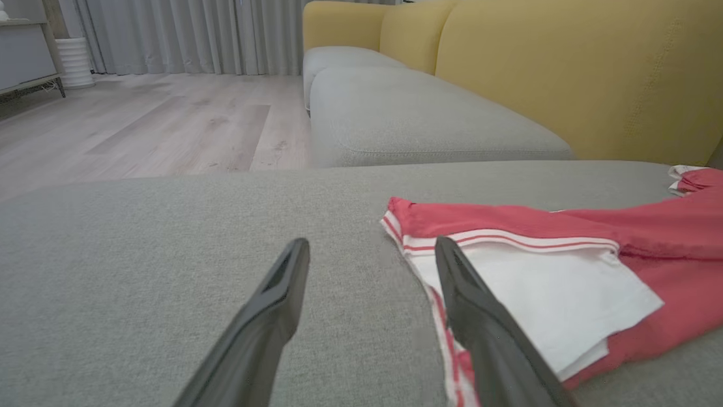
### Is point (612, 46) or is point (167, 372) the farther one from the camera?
point (612, 46)

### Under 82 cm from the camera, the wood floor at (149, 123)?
No.

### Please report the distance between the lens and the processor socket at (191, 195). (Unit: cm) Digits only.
Not in view.

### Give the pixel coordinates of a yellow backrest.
(605, 71)

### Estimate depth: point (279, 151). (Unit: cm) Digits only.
150.0

